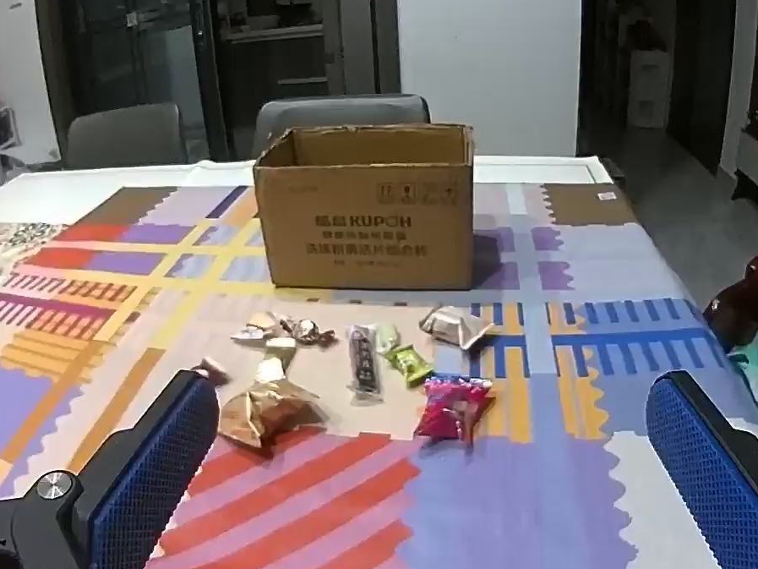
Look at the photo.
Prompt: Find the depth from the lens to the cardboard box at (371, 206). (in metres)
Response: Approx. 0.536 metres.

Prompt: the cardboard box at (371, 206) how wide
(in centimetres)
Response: Approx. 22.8 centimetres.

